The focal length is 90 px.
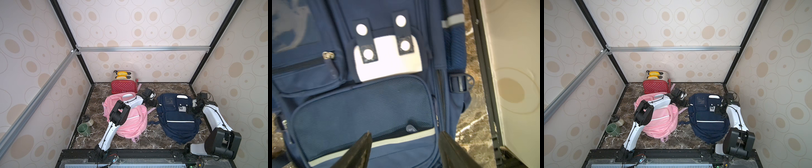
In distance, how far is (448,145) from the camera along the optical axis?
0.247ft

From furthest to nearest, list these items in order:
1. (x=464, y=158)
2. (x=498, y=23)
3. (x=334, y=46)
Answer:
(x=498, y=23) > (x=334, y=46) > (x=464, y=158)

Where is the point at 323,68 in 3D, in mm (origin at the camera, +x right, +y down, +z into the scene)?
(-129, -22, 149)

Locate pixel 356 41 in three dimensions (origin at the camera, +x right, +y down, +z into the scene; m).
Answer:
(-0.074, -0.060, 0.143)

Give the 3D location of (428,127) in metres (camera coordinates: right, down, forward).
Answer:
(0.040, 0.069, 0.160)

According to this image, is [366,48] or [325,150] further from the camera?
[325,150]

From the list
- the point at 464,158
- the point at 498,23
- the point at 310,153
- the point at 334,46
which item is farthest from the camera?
the point at 498,23

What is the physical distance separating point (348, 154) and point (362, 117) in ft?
0.338

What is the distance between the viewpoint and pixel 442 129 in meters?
0.170

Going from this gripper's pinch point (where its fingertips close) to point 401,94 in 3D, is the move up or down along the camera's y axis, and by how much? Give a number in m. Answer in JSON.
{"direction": "up", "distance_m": 0.034}

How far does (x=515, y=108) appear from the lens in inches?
8.53

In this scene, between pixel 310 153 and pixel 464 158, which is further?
pixel 310 153

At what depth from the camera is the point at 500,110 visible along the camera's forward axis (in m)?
0.241

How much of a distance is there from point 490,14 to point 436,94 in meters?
0.218

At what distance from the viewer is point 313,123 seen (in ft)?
0.528

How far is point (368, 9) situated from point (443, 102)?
0.596ft

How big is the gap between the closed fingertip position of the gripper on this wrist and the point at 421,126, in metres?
0.074

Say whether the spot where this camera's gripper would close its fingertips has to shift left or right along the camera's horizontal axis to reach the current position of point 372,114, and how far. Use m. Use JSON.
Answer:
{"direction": "left", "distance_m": 0.056}

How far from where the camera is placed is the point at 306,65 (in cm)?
14.8

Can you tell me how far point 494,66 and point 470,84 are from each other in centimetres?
13.5

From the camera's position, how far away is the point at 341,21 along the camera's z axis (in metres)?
0.140

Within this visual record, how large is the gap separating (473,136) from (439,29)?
23.0cm

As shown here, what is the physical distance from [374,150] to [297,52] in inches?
7.57

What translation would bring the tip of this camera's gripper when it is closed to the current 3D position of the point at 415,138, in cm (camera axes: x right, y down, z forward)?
(1.8, 3.7, 6.6)

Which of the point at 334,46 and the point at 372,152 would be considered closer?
the point at 334,46

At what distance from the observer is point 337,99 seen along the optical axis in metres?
0.156

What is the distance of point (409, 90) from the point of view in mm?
156
